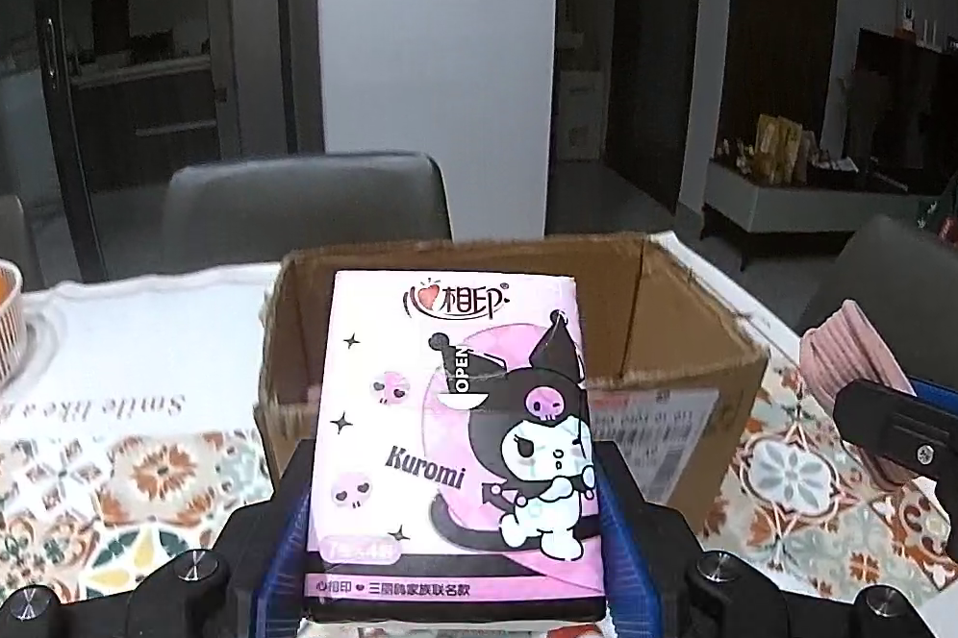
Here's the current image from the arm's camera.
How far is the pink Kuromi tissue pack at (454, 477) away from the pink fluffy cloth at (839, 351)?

0.123 metres.

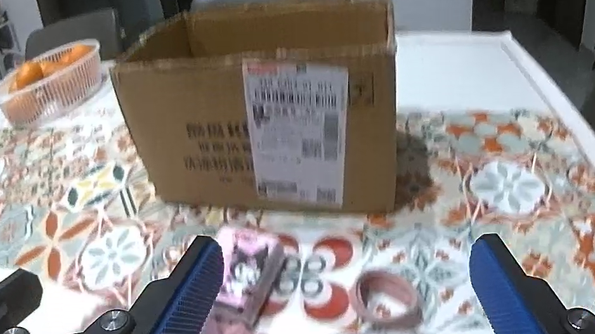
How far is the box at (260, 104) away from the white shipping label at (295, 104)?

0.026 metres.

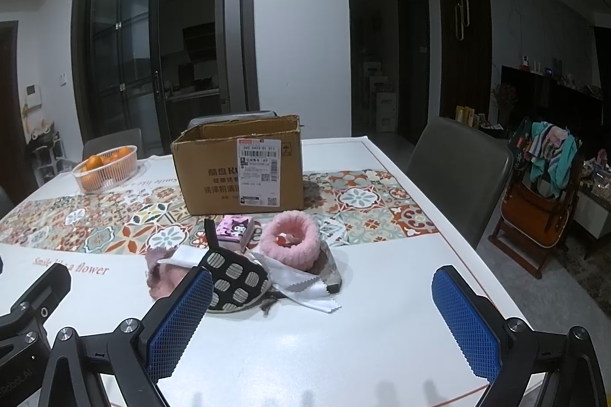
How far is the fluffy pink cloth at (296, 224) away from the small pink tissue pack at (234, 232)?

0.117 metres.

